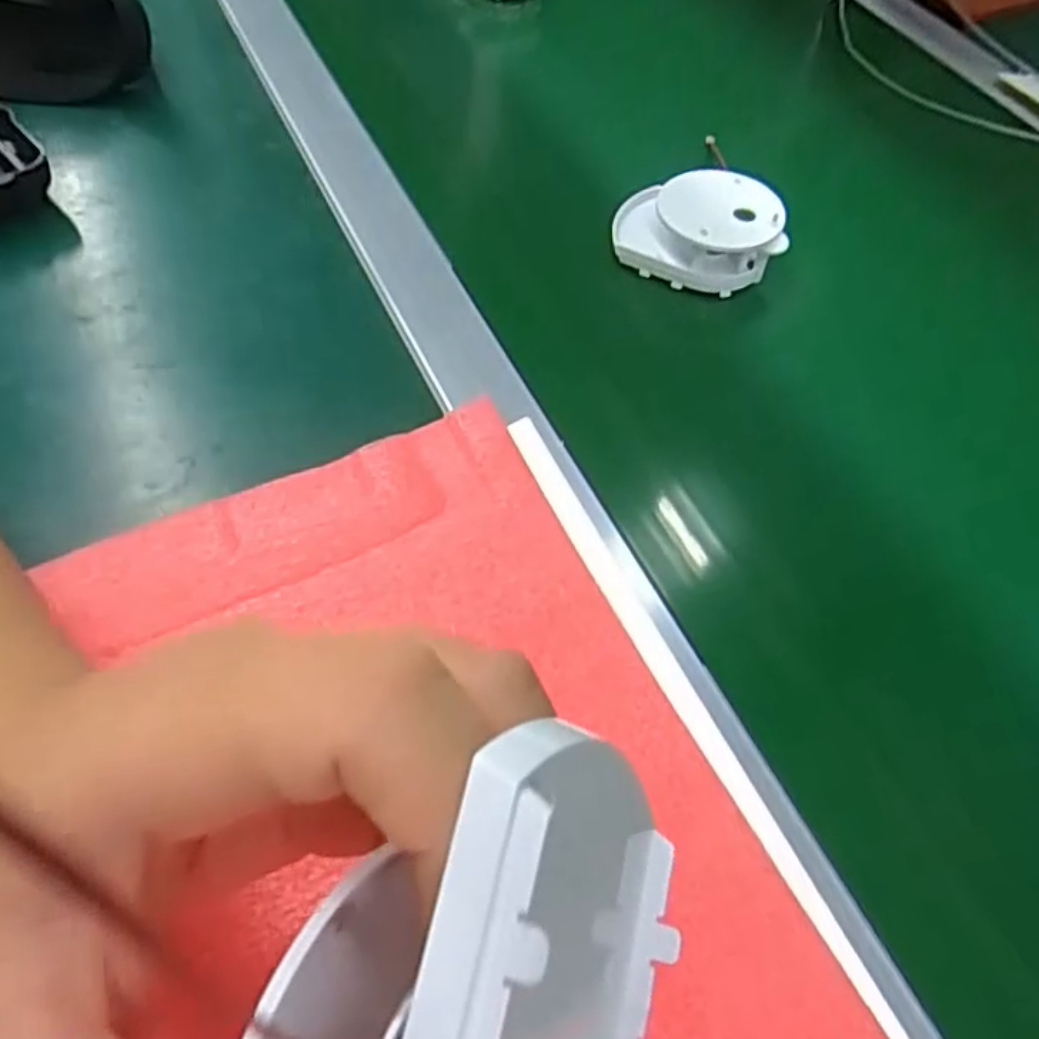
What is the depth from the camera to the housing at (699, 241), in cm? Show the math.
Edges: (610, 237), (788, 237)
Physical span across the view ≈ 9.3 cm
Apparent span = 788 - 610 = 178 px
Focal length ≈ 850 px
Distance from the camera = focal length · physical span / apparent span = 850 · 9.3 / 178 = 44.4 cm
